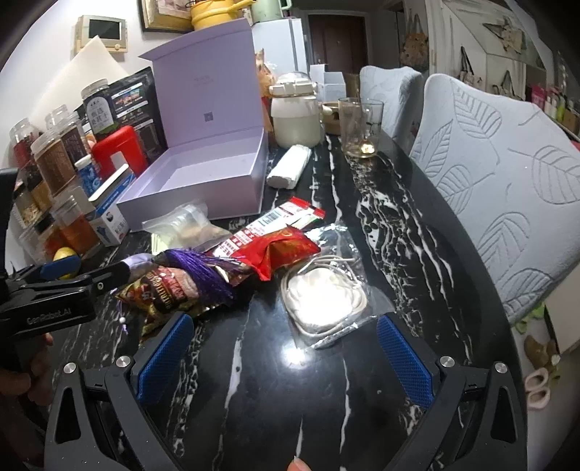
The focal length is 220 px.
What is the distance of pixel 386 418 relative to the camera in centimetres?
11.1

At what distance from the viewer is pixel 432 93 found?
0.297 metres

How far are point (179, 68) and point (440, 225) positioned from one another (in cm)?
53.9

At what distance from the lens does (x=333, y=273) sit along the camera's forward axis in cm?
18.9

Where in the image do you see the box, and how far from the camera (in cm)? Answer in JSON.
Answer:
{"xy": [203, 184], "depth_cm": 25.4}

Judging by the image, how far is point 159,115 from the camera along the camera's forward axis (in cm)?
38.5

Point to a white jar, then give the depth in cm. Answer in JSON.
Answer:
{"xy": [295, 116], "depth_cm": 36.3}

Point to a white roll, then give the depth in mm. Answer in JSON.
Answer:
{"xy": [290, 166], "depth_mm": 335}

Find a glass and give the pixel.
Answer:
[360,126]

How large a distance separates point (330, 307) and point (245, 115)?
39.5cm

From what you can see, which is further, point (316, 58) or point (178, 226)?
point (316, 58)

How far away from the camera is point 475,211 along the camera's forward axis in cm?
25.0

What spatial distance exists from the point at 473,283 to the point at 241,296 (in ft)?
0.794

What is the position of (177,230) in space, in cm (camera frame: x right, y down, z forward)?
(-11.6, -1.8, 21.9)

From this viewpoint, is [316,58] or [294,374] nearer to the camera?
[294,374]

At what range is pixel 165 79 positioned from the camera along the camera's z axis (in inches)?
12.52

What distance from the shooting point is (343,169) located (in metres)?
0.354

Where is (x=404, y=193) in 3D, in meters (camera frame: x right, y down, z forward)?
(0.177, -0.080, 0.292)

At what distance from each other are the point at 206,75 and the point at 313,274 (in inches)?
16.83

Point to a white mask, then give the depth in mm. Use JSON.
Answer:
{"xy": [323, 296], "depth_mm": 172}

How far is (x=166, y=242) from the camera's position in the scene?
22.7cm

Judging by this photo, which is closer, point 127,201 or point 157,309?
point 157,309
